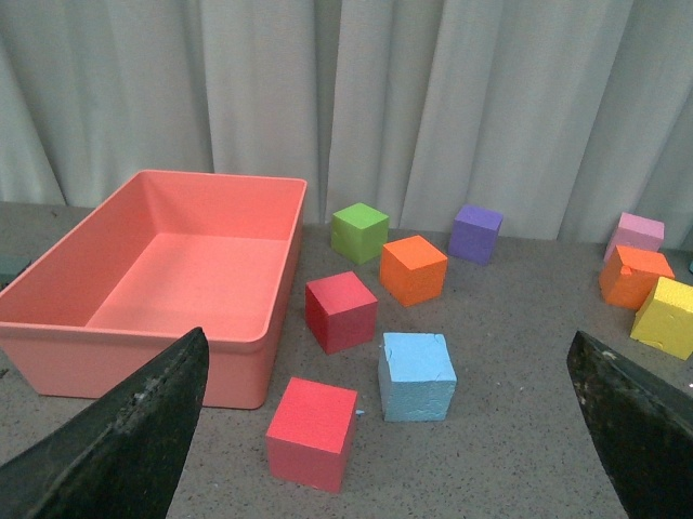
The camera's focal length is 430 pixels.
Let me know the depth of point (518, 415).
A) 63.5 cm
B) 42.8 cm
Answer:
B)
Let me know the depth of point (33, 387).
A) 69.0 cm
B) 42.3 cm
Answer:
B)
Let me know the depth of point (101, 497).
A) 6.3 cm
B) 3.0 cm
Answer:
A)
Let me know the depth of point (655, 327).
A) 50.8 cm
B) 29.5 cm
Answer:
A)
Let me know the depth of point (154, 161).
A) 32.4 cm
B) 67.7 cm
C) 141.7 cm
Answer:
B)
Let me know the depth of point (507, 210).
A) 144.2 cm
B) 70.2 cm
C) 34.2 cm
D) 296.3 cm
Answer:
B)
